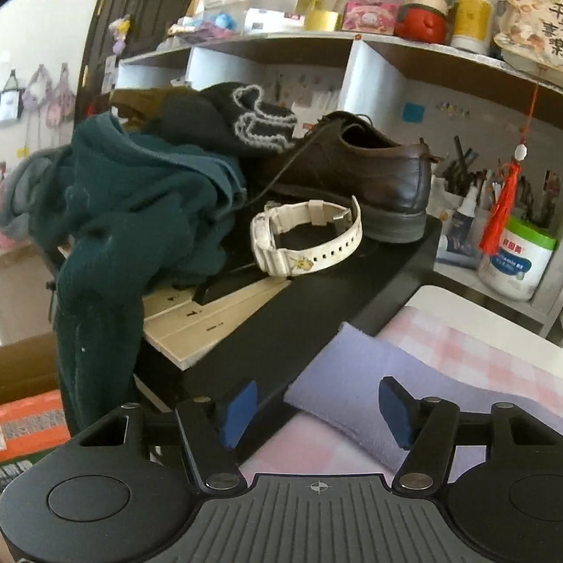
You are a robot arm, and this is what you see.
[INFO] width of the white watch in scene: 0.085 meters.
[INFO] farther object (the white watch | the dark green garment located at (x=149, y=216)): The white watch.
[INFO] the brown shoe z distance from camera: 0.283 meters.
